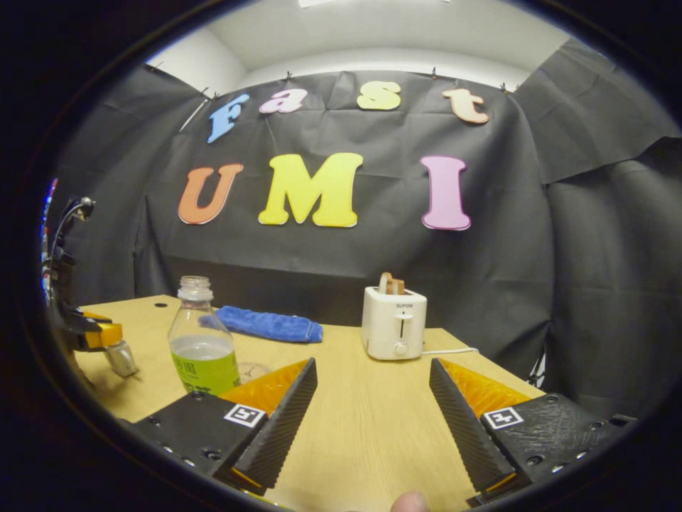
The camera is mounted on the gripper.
From the lens, the spot at pixel (x=239, y=399) is about 0.08 m away.
Comparing the spot at pixel (x=315, y=331) and the spot at pixel (x=341, y=139), the smaller distance from the camera belongs to the spot at pixel (x=315, y=331).
Along the camera's viewing axis, the spot at pixel (x=538, y=313) is 0.53 m out.
From the lens, the spot at pixel (x=271, y=114) is about 0.88 m away.
Looking through the camera, the spot at pixel (x=379, y=353) is about 0.45 m away.
The distance separating the spot at pixel (x=315, y=331) and the spot at pixel (x=321, y=173) is roughly 0.60 m.
The spot at pixel (x=321, y=173) appears at a camera distance of 0.77 m.
Measured in 3D, the distance from the spot at pixel (x=239, y=399) to the spot at pixel (x=538, y=313) is 0.86 m.
